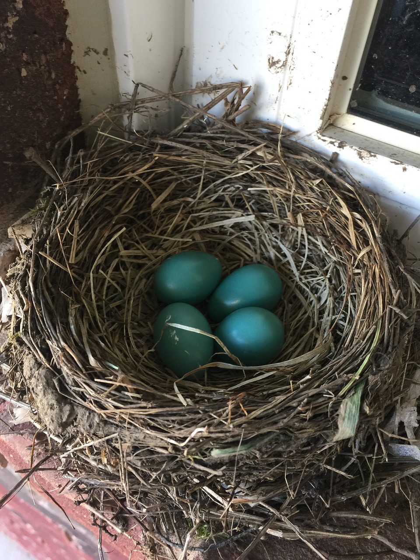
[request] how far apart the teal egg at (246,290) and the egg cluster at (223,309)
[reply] 1.2 centimeters
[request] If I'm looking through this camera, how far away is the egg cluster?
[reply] 23.9 centimeters
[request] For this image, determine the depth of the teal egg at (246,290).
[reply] 23.3 centimeters
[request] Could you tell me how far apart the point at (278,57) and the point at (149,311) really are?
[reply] 10.8 centimeters
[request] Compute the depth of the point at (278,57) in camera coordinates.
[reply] 23.3 centimeters
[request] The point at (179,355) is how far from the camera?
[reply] 21.8 centimeters
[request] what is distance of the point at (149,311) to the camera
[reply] 24.6 centimeters
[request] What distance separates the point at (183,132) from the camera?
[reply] 25.0 centimeters
